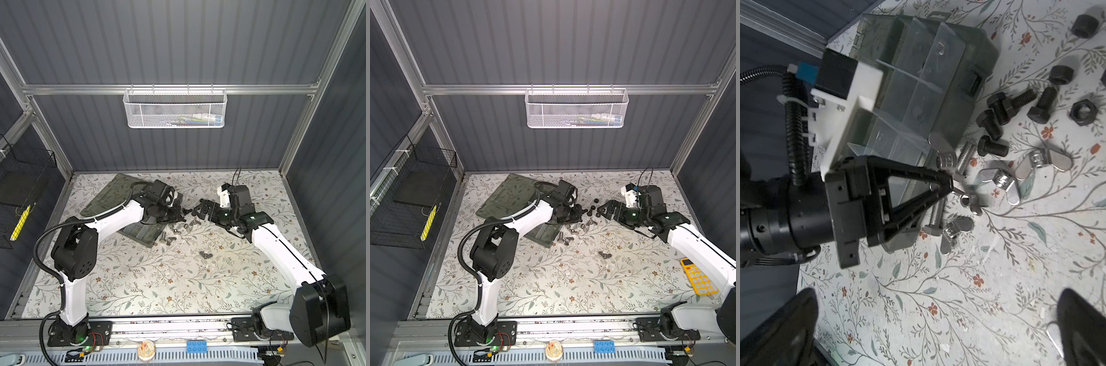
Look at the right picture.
The lateral correction needed for the organizer box at (926, 65) is to the left.
To be level with the organizer box at (926, 65), the gripper must still advance 0.278 meters.
